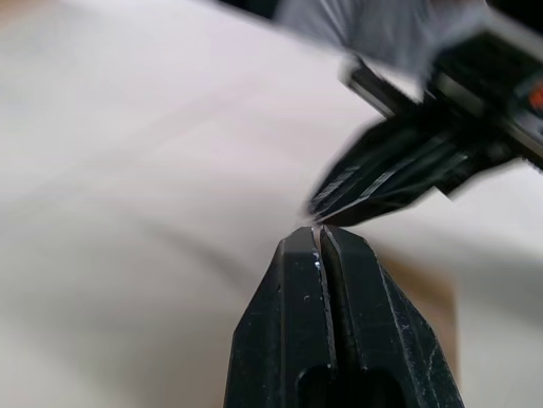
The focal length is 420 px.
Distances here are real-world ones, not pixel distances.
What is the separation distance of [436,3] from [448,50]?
77.7 cm

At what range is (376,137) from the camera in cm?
16.1

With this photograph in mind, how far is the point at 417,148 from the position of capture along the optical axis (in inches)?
6.08

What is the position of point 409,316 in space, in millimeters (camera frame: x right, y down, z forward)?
(22, 18, 64)

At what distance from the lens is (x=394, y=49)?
0.859m

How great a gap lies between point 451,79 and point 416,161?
4.1 centimetres

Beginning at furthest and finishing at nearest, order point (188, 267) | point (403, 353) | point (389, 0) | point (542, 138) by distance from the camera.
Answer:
point (389, 0) > point (188, 267) > point (542, 138) > point (403, 353)

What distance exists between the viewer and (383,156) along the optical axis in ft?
0.499

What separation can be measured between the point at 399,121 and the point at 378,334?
0.405ft

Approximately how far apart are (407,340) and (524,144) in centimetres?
13.1

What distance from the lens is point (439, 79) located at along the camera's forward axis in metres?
0.167

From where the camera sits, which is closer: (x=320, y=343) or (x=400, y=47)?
(x=320, y=343)

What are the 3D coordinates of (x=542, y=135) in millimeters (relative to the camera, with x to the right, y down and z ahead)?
(103, -26, 155)

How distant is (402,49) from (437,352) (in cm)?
90.4

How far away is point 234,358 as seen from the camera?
6.0 cm

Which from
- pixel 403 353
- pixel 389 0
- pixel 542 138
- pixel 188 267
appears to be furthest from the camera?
pixel 389 0

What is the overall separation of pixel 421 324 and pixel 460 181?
0.382 ft

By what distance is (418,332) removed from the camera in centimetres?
6.2

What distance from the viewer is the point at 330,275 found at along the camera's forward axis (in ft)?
0.241

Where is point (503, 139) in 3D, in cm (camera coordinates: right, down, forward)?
(9.1, -2.5, 16.1)

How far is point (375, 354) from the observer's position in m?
0.057

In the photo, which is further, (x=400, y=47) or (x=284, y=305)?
(x=400, y=47)
